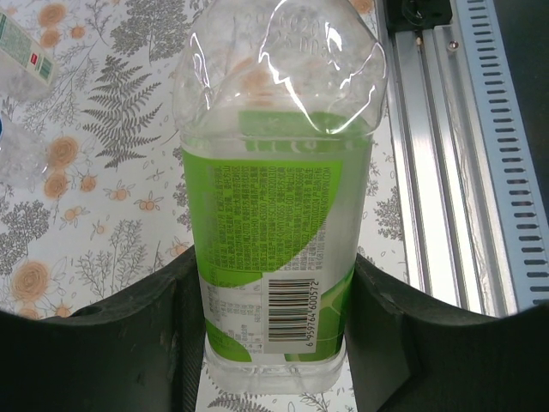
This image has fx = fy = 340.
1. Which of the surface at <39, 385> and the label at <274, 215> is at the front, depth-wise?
surface at <39, 385>
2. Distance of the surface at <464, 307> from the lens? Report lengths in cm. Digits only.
29.4
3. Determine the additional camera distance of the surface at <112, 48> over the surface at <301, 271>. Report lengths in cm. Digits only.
33.1
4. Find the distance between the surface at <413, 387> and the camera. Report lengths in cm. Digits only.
6.4
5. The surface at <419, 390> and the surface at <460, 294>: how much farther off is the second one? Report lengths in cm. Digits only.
23.4
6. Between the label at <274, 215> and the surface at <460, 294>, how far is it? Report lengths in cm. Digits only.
27.9
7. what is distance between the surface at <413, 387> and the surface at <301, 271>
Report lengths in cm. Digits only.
4.0
